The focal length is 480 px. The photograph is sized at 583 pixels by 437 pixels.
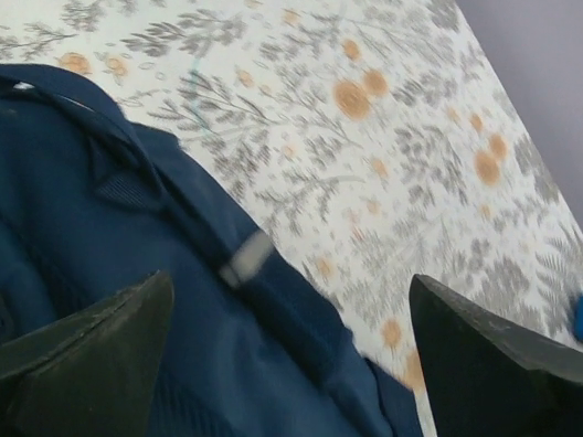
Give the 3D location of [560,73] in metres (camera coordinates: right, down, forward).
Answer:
(0.317, -0.171, 0.556)

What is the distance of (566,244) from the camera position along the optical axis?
0.553 metres

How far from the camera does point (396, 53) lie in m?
0.488

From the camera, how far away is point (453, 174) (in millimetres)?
482

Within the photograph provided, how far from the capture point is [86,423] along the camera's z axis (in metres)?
0.090

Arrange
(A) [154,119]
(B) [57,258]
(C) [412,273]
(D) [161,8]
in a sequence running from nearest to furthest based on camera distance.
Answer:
(B) [57,258] < (A) [154,119] < (D) [161,8] < (C) [412,273]

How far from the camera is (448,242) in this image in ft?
1.476

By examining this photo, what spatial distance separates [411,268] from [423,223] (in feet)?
0.161

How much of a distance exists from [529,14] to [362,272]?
1.297 feet

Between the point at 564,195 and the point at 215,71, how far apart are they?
0.464 meters

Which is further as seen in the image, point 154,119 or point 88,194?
point 154,119

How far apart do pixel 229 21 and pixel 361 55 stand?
13.8 cm

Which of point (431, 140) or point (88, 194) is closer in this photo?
point (88, 194)

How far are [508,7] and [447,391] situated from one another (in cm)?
58.7

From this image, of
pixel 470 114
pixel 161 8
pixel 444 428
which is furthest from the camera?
pixel 470 114

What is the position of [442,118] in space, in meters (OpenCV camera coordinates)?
(0.158, -0.104, 0.497)

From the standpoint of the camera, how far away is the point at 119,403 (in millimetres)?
106

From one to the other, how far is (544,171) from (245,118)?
39.7 centimetres

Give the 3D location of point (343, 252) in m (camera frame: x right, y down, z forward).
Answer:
(0.042, 0.027, 0.383)

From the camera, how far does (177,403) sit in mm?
210

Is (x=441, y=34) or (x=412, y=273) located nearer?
(x=412, y=273)

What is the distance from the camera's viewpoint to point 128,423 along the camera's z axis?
11.1cm

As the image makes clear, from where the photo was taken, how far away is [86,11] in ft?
1.078
